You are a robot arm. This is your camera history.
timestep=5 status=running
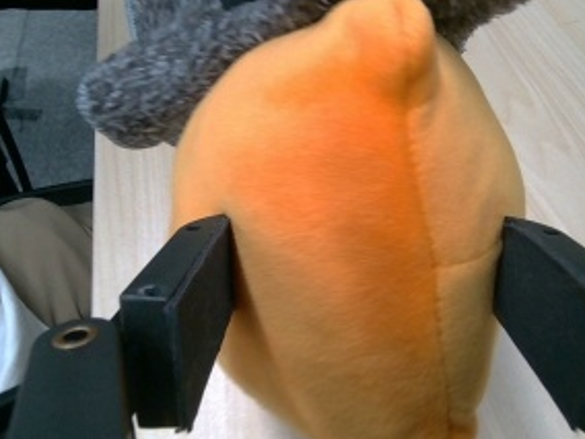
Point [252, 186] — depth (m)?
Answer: about 0.100 m
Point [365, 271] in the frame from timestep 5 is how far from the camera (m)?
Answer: about 0.083 m
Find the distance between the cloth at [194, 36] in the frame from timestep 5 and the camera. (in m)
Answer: about 0.133 m
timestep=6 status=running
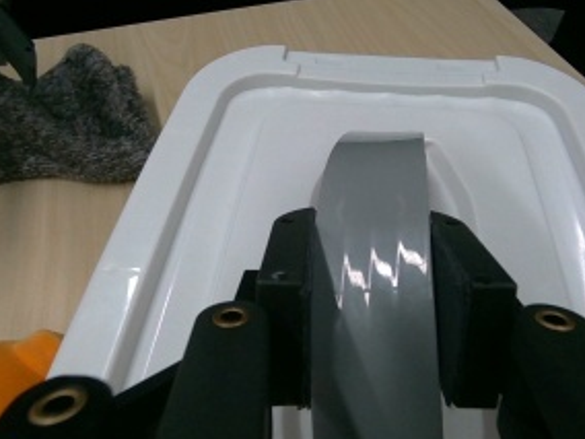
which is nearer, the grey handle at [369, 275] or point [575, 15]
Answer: the grey handle at [369, 275]
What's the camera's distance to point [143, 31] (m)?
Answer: about 0.456 m
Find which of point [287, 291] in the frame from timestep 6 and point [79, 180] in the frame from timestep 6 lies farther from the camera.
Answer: point [79, 180] in the frame from timestep 6
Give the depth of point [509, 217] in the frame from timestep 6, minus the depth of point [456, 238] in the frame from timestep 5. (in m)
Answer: 0.080 m
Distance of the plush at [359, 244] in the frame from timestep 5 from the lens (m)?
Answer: about 0.082 m
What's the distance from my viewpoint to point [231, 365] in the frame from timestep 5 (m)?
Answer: about 0.111 m
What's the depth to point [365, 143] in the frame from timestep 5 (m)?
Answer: about 0.080 m
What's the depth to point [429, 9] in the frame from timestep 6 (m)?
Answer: about 0.473 m
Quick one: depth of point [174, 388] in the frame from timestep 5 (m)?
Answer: about 0.069 m
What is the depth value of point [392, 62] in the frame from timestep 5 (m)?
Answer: about 0.092 m
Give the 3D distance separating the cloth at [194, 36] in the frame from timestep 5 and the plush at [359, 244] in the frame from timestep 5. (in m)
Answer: about 0.088 m
